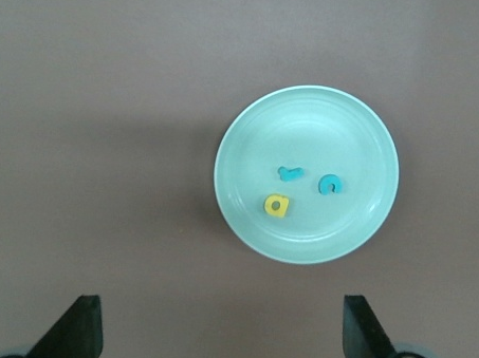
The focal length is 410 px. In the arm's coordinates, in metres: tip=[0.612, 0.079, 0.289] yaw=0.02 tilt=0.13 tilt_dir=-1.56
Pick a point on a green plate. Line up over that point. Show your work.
Green plate: pixel (331, 118)
Going straight down, the gripper lands at: (240, 148)
Offset right in the picture ≈ 0.100 m
Offset up in the picture ≈ 0.030 m
Picture right, in the arm's axes = (cos(yaw), sin(yaw)) = (cos(0.02), sin(0.02)) = (1.000, 0.020)
Picture up, in the arm's axes = (-sin(yaw), cos(yaw)) = (-0.020, 1.000)
Move = offset right × picture right + offset up × picture up = 0.100 × (1.000, 0.020) + 0.030 × (-0.020, 1.000) = (0.099, 0.032) m
Target = tip + move = (0.612, 0.079) + (0.099, 0.032) = (0.711, 0.111) m
Length of the move = √(0.099² + 0.032²) = 0.104 m
Lined up before moving (within 0.02 m)? 0.104 ≥ 0.02, so no
